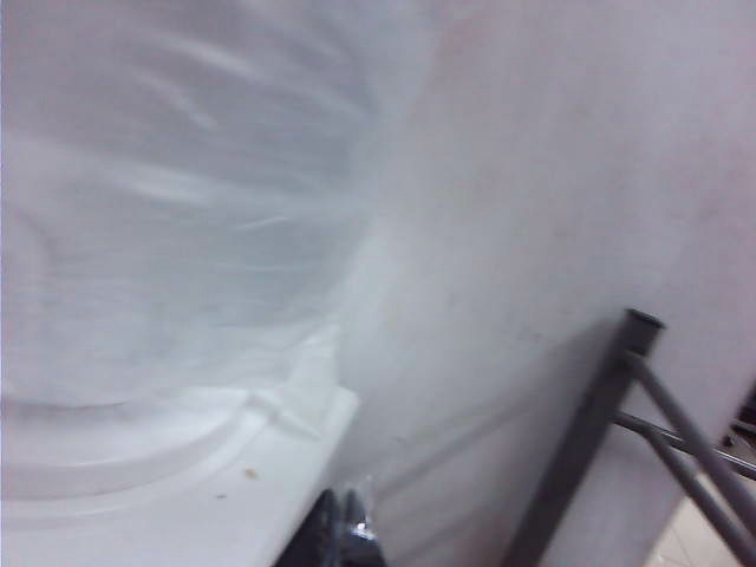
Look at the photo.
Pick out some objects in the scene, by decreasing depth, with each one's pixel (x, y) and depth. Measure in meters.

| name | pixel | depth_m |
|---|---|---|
| black metal rack | [624, 363] | 0.351 |
| translucent plastic bag | [186, 200] | 0.162 |

